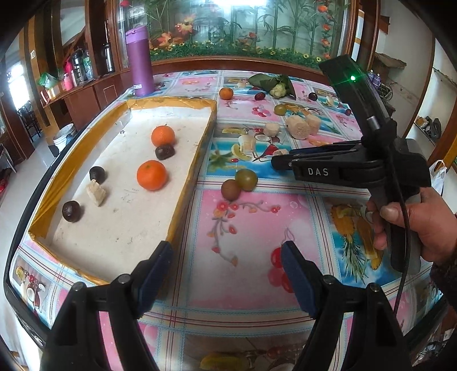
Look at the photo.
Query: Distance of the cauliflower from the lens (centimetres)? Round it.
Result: 36 centimeters
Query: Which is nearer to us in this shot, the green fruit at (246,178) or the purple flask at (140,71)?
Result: The green fruit
